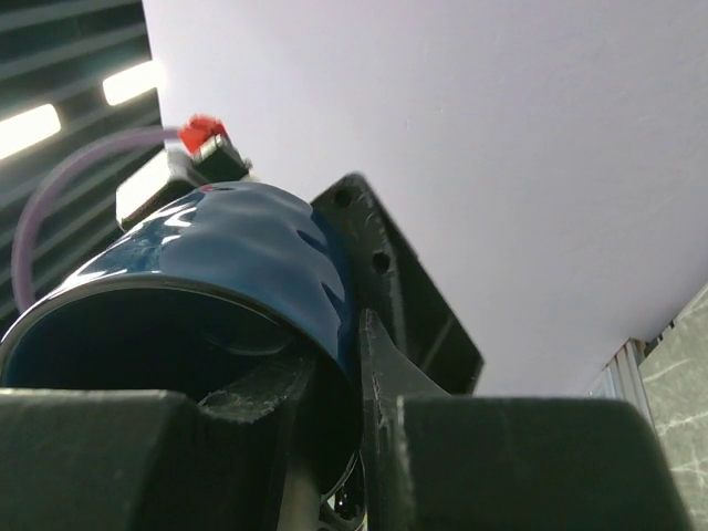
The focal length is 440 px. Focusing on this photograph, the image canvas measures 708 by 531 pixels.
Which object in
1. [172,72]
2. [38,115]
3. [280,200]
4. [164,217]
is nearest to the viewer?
[164,217]

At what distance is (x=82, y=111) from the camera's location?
2.014m

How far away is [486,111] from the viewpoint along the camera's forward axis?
22.46 inches

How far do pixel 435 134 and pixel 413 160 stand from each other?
0.171 ft

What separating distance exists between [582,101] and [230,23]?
1.564 ft

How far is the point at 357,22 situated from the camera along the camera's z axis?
550 mm

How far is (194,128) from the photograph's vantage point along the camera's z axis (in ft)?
0.688

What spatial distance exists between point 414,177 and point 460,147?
0.273 ft

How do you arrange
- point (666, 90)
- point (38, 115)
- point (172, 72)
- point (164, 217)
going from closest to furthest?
1. point (164, 217)
2. point (666, 90)
3. point (172, 72)
4. point (38, 115)

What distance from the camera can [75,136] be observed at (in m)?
2.026

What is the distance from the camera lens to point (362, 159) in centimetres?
66.4

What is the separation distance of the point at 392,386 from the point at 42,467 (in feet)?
0.191

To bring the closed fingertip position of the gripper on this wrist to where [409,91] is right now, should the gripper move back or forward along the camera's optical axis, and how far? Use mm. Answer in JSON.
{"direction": "forward", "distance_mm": 434}

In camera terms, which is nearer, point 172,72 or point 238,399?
point 238,399

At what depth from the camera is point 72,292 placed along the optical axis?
0.097 metres

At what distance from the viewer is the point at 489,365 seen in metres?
0.862

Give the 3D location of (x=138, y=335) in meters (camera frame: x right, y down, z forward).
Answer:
(-0.073, 0.024, 0.140)

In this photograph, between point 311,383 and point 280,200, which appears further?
point 280,200

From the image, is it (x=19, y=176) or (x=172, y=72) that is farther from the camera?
(x=19, y=176)

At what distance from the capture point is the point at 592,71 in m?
0.509

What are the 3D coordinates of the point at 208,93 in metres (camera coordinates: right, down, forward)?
(-0.238, -0.263, 0.669)

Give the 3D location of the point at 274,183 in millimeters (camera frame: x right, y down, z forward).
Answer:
(-147, -135, 734)

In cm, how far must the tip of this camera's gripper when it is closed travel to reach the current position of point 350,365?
5.7

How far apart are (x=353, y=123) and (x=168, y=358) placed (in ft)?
1.782

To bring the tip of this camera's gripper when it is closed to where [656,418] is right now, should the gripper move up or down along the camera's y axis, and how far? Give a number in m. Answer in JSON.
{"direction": "down", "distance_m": 0.201}

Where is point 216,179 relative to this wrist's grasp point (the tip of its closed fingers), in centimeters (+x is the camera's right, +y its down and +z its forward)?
(-6.4, -5.8, 5.8)

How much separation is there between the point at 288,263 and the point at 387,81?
0.527 meters
